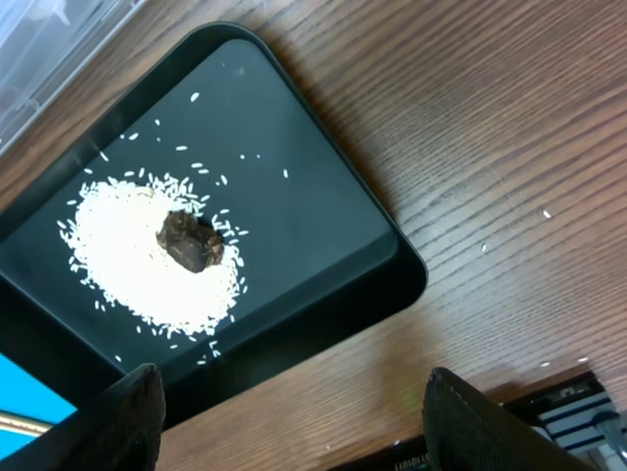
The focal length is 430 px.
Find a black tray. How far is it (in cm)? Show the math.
Pixel: (325, 234)
Opposite edges: (73, 145), (285, 368)
Span in pixels = sqrt((285 - 73)^2 + (368 - 145)^2) = 308 px
True span: about 19.7 cm
Distance from the camera = focal length * true span / span in pixels = 430 * 19.7 / 308 = 27.5 cm
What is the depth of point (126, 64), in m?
0.233
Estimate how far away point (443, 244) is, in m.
0.275
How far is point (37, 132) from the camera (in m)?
0.255
